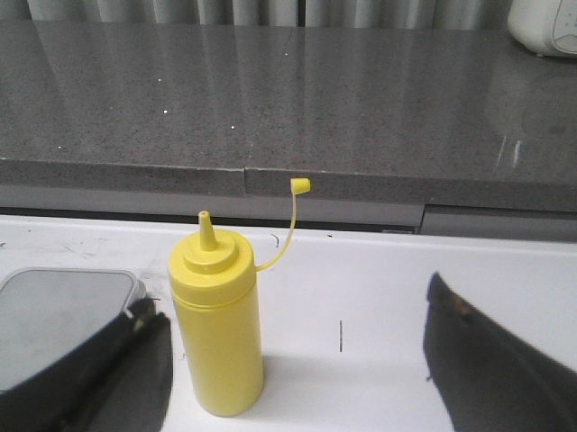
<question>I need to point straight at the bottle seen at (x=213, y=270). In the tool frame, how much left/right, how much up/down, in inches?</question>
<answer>left by 2.0 in, down by 2.8 in</answer>
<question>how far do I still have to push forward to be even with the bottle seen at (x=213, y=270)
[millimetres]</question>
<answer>160 mm</answer>
